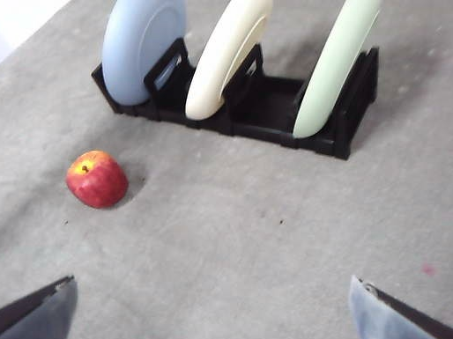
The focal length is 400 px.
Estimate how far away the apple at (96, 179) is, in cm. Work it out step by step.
Actual span ≈ 7.6 cm
Edges: (76, 159), (118, 201)
Span in pixels = sqrt((118 - 76)^2 + (201 - 159)^2) = 59 px
Depth = focal length * actual span / span in pixels = 400 * 7.6 / 59 = 51.5 cm
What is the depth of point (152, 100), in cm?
59.9
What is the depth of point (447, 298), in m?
0.37
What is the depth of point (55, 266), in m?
0.51
